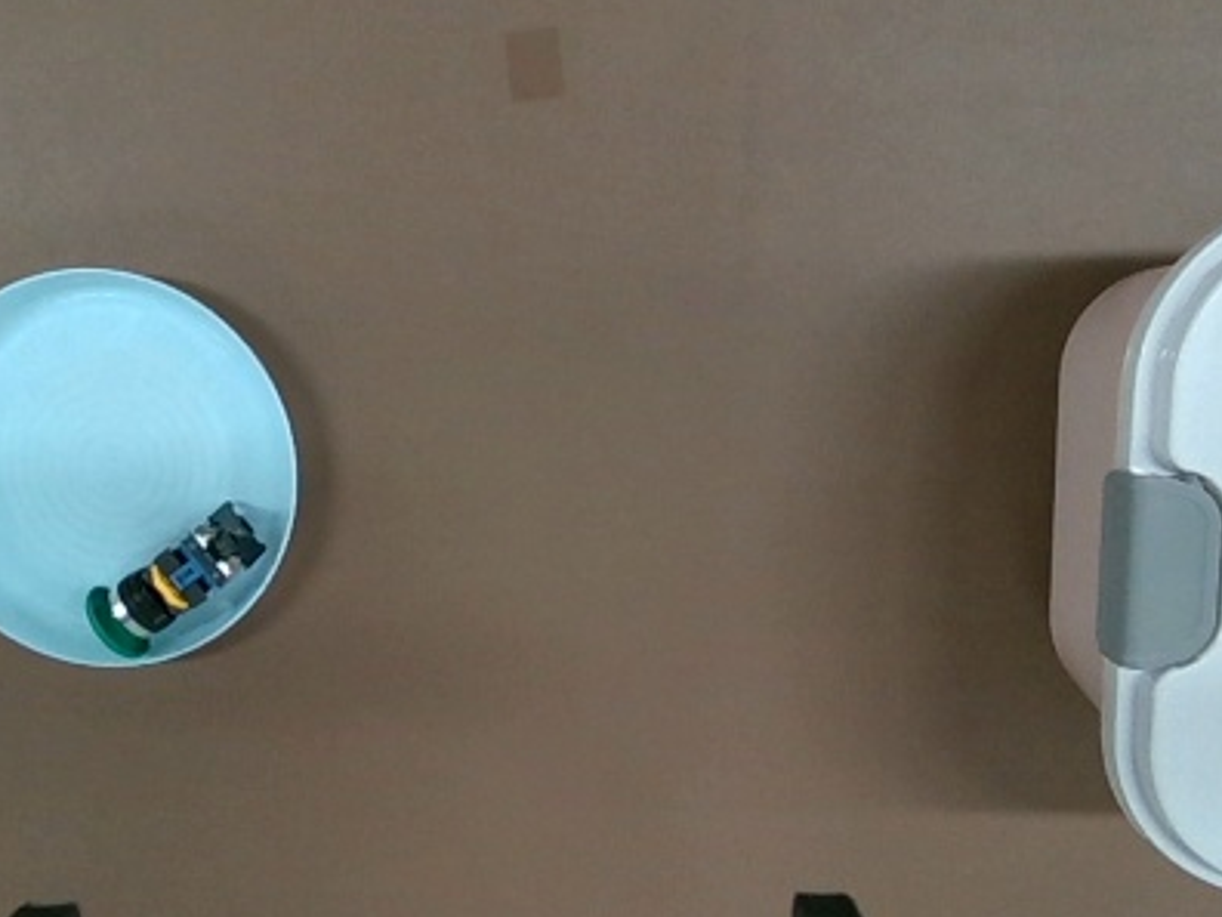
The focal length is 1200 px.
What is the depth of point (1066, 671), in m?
0.54
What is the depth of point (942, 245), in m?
0.52
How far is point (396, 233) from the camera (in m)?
0.53
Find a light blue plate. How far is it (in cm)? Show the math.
Pixel: (91, 409)
Endpoints: (100, 270), (100, 665)
Apparent span = 665 - 270 = 395 px
Physical span ≈ 18.2 cm
Distance = focal length * physical span / apparent span = 1200 * 18.2 / 395 = 55.3 cm
